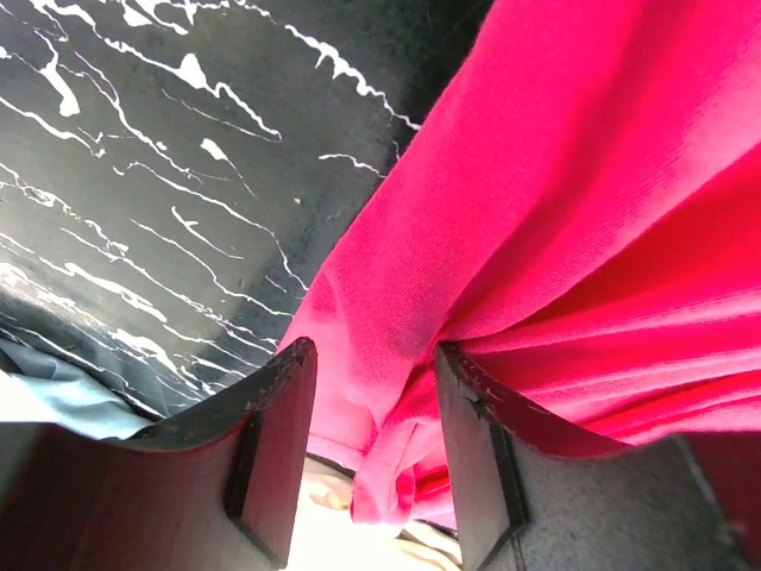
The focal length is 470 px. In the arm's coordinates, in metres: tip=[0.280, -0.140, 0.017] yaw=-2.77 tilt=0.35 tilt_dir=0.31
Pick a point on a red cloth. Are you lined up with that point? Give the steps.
Red cloth: pixel (564, 226)
Where the gripper would land: (376, 349)
Error right in the image: about 0.040 m
Error up in the image: about 0.062 m
Image right, in the arm's axes = (cos(yaw), sin(yaw)) = (cos(-2.77), sin(-2.77)) = (-0.932, -0.363)
Image up, in the arm's axes = (-sin(yaw), cos(yaw)) = (0.363, -0.932)
Move = error right * image right + error up * image up = 0.040 * (-0.932, -0.363) + 0.062 * (0.363, -0.932) = (-0.015, -0.072) m
Goal = tip + move = (0.280, -0.140) + (-0.015, -0.072) = (0.265, -0.212) m
Length of the move = sqrt((-0.015)^2 + (-0.072)^2) = 0.074 m
Lined up (within 0.02 m)? 0.074 >= 0.02, so no
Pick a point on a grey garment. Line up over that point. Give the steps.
Grey garment: pixel (43, 389)
Where the gripper would land: (376, 349)
Error right in the image: about -0.250 m
Error up in the image: about -0.170 m
Image right, in the arm's axes = (cos(yaw), sin(yaw)) = (cos(-2.77), sin(-2.77)) = (-0.932, -0.363)
Image up, in the arm's axes = (-sin(yaw), cos(yaw)) = (0.363, -0.932)
Move = error right * image right + error up * image up = -0.250 * (-0.932, -0.363) + (-0.170) * (0.363, -0.932) = (0.171, 0.249) m
Goal = tip + move = (0.280, -0.140) + (0.171, 0.249) = (0.451, 0.109) m
Length of the move = sqrt(0.171^2 + 0.249^2) = 0.302 m
Lined up to begin with (within 0.02 m)? 0.302 >= 0.02, so no
